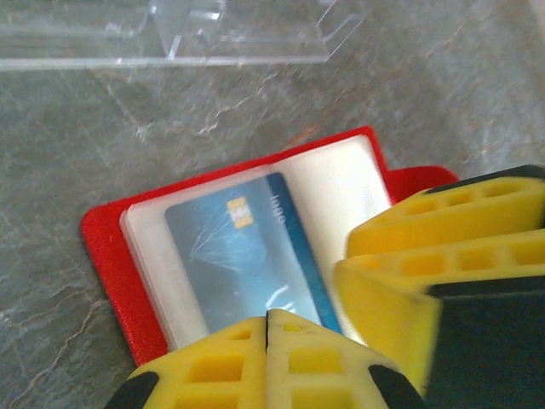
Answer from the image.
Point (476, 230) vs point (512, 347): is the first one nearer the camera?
No
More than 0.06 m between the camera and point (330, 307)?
Yes
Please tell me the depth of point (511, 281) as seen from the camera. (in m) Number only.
0.070
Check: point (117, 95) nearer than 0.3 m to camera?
Yes
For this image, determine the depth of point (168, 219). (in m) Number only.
0.120
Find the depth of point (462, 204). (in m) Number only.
0.113
